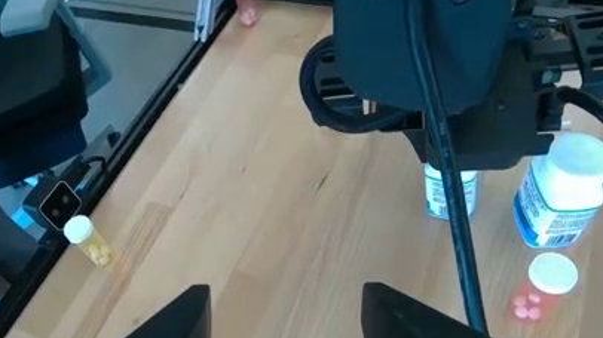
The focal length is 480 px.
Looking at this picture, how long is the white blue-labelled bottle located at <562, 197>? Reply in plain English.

close to 8.8 cm

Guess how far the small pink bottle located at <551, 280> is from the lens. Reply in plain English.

It's about 30.0 cm away.

